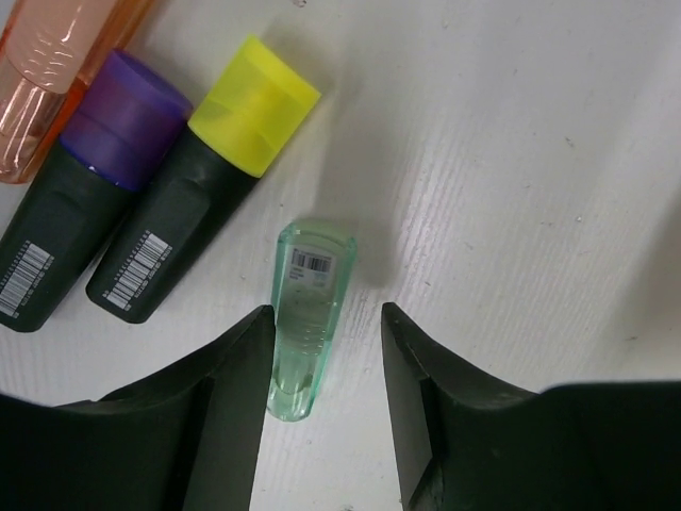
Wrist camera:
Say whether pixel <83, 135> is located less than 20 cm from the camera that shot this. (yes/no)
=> Yes
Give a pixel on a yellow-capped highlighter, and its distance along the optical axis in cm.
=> <229, 176>, 13 cm
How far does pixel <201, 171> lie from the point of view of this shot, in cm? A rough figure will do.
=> Along the camera's viewing axis, pixel <201, 171> is 13 cm out.
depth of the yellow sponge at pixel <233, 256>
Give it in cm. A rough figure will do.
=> I don't see the yellow sponge anywhere in the frame.
